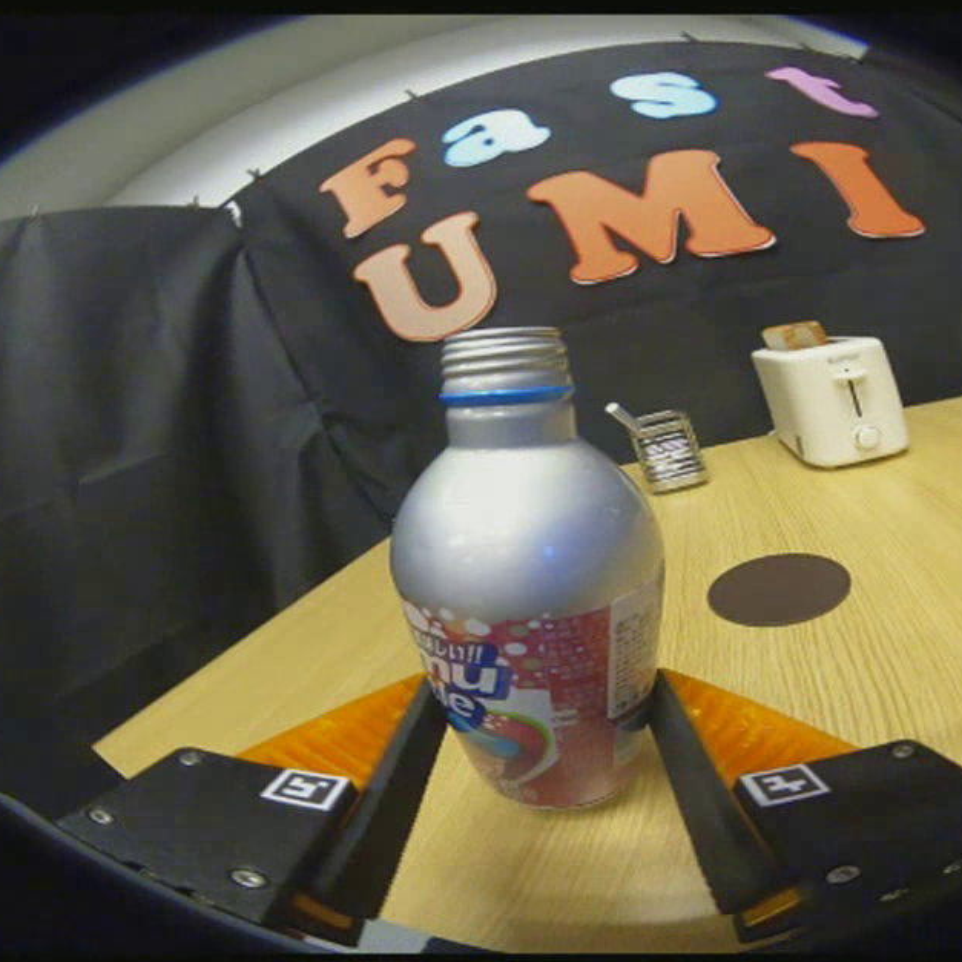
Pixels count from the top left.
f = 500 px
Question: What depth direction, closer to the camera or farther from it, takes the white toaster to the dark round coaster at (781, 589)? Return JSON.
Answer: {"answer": "closer"}

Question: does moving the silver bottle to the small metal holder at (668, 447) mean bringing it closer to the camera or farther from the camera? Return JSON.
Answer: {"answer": "farther"}

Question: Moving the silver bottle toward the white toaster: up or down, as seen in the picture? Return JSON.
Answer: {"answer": "up"}

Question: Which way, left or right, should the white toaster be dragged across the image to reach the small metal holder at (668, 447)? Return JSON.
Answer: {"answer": "left"}

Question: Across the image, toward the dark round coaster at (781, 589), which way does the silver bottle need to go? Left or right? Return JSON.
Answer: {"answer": "right"}

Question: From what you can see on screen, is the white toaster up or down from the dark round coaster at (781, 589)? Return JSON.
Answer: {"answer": "up"}

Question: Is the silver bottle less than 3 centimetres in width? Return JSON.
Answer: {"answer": false}

